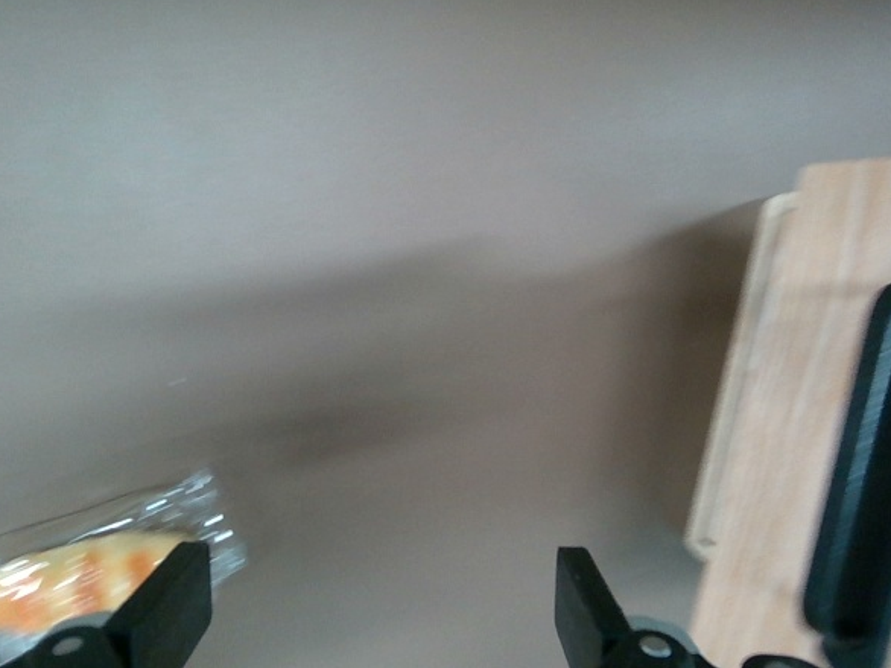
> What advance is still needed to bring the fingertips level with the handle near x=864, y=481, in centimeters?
12.9cm
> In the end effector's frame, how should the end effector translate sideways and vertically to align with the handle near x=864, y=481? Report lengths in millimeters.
right 239mm, down 45mm
